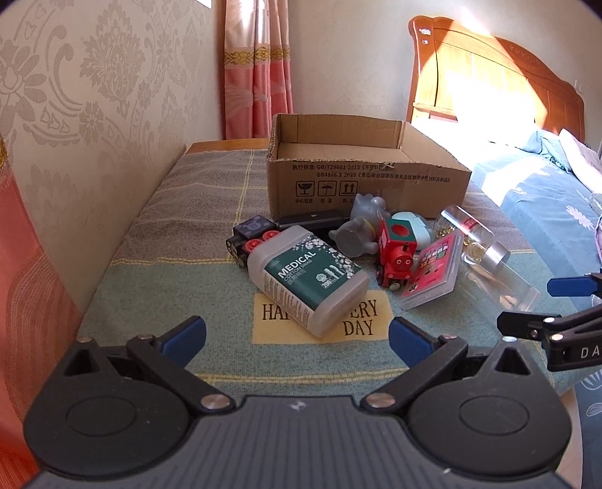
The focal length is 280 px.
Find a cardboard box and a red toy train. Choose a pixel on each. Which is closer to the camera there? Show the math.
Cardboard box: pixel (398, 169), depth ≈ 28.8 cm
Red toy train: pixel (398, 243), depth ≈ 23.2 cm
Compare the depths: 23.2 < 28.8
Answer: red toy train
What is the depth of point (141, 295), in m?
0.237
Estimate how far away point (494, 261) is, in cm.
23.7
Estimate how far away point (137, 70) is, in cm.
28.2
